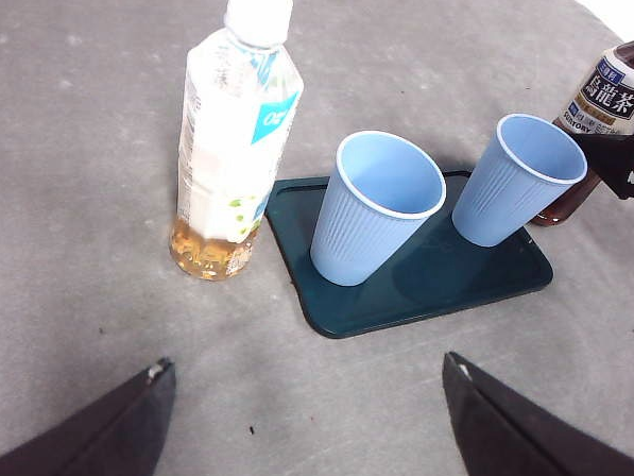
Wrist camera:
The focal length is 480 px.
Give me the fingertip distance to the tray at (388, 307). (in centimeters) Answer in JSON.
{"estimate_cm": 28.6}
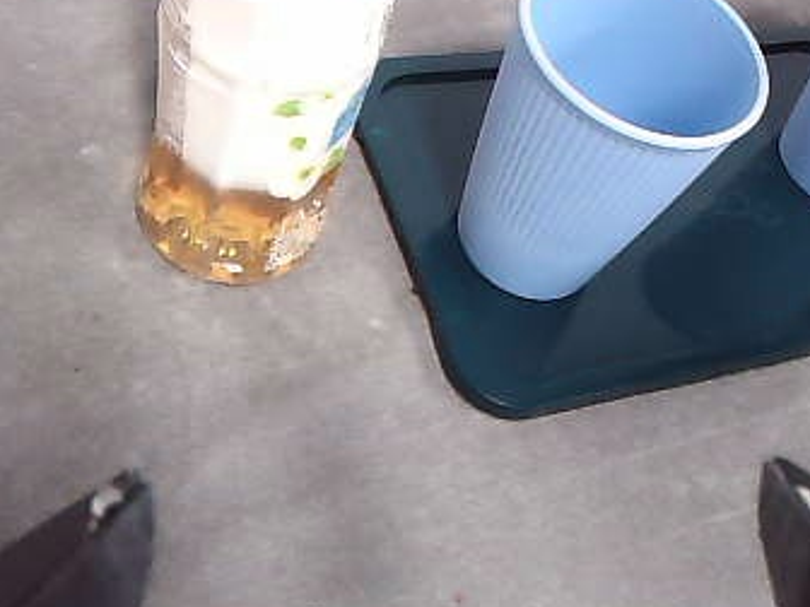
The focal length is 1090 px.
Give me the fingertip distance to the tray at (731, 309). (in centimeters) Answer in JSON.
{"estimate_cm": 32.1}
